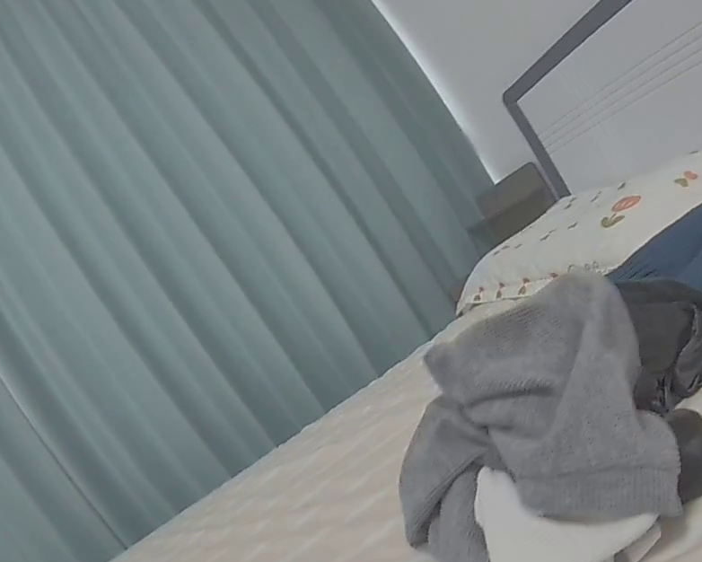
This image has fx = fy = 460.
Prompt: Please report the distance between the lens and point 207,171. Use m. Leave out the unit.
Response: 1.5

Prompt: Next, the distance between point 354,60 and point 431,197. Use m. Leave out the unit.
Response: 0.5

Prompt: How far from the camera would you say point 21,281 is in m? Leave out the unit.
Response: 1.3

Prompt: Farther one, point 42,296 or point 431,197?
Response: point 431,197

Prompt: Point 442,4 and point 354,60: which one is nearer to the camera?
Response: point 442,4

